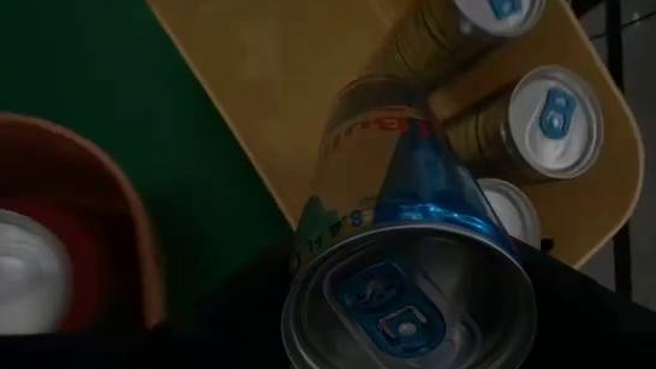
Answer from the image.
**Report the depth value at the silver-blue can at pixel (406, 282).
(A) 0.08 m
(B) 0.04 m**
A

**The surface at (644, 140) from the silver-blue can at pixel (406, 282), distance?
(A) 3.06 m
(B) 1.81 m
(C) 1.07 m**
B

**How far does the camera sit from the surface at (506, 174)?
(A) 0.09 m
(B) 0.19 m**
B

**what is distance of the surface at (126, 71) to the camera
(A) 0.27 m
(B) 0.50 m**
A

